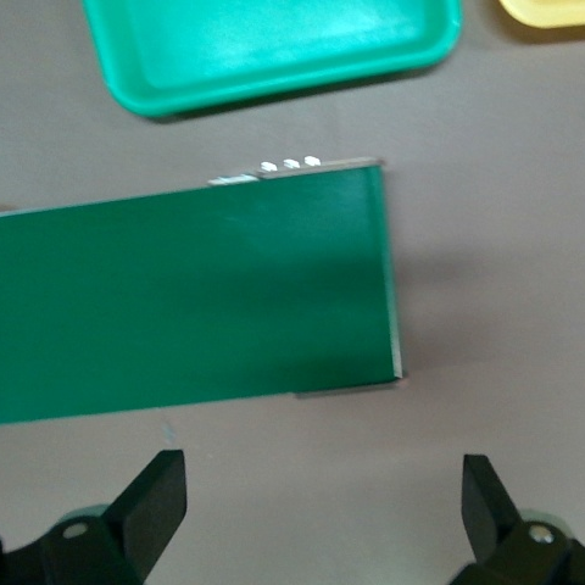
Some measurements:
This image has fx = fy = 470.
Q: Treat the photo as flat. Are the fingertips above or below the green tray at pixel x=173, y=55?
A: below
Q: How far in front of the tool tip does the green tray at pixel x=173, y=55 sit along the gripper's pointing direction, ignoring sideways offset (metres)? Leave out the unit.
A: 0.210
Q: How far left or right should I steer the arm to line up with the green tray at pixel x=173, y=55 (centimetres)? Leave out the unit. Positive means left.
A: +12.5
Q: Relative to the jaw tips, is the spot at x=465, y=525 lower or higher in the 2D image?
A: lower
